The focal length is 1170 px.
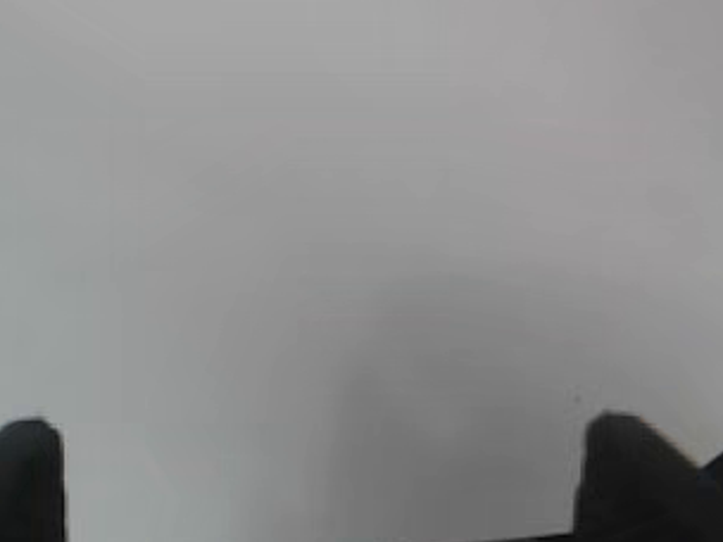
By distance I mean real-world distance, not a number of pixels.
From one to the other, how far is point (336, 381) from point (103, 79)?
10.7 cm

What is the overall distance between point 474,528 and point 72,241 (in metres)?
0.141

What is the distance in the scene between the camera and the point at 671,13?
12.55 inches

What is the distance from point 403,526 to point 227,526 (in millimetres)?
51

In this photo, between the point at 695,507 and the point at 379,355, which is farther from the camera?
the point at 379,355

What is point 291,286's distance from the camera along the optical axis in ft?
1.078

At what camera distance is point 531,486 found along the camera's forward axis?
0.344m

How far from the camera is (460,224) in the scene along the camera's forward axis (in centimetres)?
32.8

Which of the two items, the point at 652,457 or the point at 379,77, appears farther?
the point at 379,77

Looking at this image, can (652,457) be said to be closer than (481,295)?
Yes

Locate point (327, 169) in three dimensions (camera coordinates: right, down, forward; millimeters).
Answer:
(-10, -28, 323)

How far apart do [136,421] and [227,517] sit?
3.8 cm

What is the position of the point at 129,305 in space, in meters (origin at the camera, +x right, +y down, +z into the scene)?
(-0.065, 0.010, 0.328)

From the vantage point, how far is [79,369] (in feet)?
1.084

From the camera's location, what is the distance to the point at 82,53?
1.027 feet

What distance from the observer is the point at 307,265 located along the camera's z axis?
1.075ft

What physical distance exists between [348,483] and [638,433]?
232 millimetres

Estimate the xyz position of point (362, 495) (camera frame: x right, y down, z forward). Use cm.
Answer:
(0.0, 6.4, 34.2)

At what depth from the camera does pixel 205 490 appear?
339 millimetres

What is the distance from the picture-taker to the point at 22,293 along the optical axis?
1.068 ft

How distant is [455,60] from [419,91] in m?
0.013
